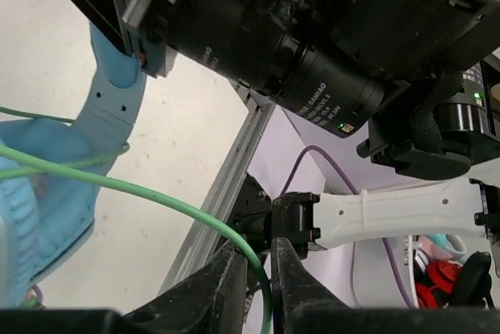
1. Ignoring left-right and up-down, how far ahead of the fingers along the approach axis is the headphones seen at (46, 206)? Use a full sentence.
The fingertips would draw level with the headphones seen at (46, 206) after a forward move of 6.1 cm.
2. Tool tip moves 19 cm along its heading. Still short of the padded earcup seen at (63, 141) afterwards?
no
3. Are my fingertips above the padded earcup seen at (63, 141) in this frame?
No.
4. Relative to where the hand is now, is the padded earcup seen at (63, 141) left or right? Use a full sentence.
The padded earcup seen at (63, 141) lies to the gripper's left.
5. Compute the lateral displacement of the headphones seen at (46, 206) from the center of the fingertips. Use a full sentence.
In the left-right direction, the headphones seen at (46, 206) are displaced from the claw by 12.9 cm left.
